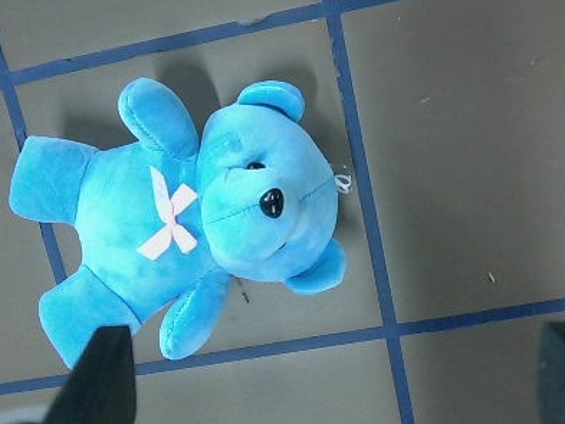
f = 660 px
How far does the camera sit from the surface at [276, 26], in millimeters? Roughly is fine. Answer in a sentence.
The camera depth at the surface at [276, 26] is 448 millimeters.

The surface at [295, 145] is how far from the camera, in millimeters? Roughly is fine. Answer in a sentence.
The camera is separated from the surface at [295, 145] by 412 millimeters.

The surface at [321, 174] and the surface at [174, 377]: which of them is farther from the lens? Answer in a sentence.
Between the surface at [321, 174] and the surface at [174, 377], the greater distance from the camera belongs to the surface at [174, 377].

